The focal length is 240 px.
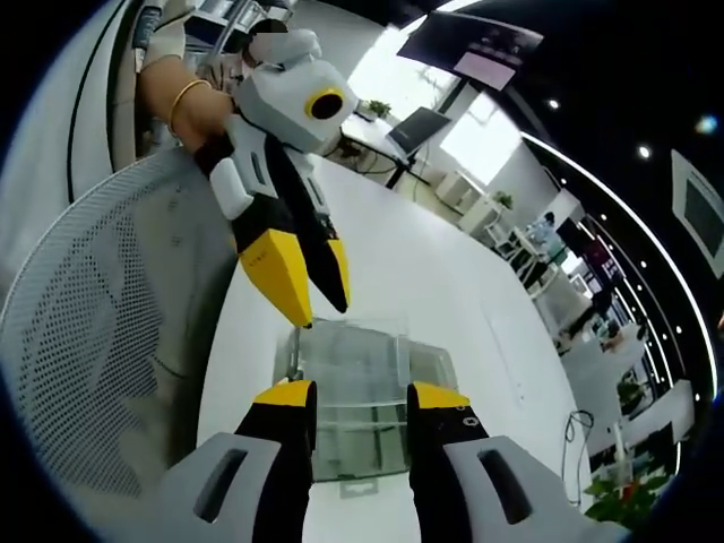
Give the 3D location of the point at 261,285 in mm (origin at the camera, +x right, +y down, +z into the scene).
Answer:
(-48, 4, 106)

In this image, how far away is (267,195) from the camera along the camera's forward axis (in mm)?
110

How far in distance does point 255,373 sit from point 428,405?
0.623 feet

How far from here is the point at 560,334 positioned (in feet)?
4.89

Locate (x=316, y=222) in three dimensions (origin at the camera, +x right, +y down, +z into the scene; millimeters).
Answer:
(-31, -36, 155)

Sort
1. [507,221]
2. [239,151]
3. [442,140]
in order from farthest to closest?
1. [442,140]
2. [507,221]
3. [239,151]

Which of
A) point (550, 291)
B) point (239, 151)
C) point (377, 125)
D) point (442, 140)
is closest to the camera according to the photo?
point (239, 151)

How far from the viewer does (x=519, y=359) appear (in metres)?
0.52

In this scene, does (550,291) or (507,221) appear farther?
(507,221)

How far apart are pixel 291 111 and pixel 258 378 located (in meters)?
0.23

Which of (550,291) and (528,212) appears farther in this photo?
(528,212)

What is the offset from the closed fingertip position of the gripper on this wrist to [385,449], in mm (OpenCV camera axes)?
(20, 127, 85)

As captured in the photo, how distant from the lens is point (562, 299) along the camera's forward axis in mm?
1496

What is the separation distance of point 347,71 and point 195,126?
4.69 metres

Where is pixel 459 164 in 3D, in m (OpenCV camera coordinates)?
(2.046, -2.365, 4.364)

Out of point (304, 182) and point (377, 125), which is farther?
point (377, 125)

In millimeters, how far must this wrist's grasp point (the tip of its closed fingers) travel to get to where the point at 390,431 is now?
141

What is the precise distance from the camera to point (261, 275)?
4.12 inches

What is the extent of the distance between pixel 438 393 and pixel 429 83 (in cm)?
500.1

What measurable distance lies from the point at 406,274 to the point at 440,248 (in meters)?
0.26

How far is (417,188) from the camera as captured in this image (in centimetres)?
413.5

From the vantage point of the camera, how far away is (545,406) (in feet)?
1.45

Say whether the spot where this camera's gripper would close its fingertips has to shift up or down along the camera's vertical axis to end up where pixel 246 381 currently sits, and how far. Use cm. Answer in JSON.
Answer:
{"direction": "down", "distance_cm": 4.1}

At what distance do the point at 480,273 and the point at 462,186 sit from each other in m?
4.11

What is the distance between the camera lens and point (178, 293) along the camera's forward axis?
19.4cm

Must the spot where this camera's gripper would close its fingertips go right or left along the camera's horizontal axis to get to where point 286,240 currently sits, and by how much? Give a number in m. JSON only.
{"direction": "left", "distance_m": 0.040}

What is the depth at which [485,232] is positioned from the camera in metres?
3.36
